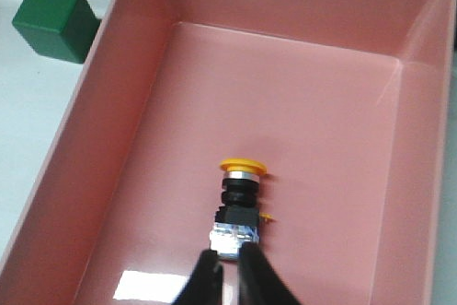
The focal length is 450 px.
### Would pulling the pink bin seen at [300, 61] to the left bring it closer to the centre of the photo?
yes

### To remove the green cube seen at [55, 19] from the shot by discarding one half, left or right, which half goes?
left

### If the image were rotated by four quarter turns, would the green cube seen at [55, 19] sit on the right or left?
left

### If this photo were printed and then turned round through a full circle, which side would the pink bin seen at [300, 61] be on, right or left?
right

